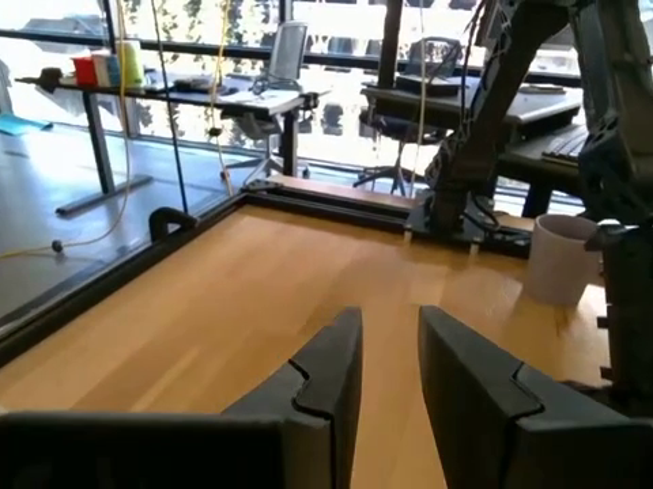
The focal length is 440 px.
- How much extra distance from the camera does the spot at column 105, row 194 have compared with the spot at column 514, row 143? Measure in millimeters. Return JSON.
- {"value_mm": 2049}
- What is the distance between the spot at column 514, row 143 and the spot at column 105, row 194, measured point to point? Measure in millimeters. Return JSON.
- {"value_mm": 2844}
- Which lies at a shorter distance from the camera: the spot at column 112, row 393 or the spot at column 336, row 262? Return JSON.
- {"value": "spot at column 112, row 393"}
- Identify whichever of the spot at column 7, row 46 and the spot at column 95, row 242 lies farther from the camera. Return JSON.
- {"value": "spot at column 7, row 46"}
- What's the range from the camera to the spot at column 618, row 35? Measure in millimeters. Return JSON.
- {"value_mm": 362}
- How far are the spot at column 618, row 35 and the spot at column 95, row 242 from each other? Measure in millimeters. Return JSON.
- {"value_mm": 2657}
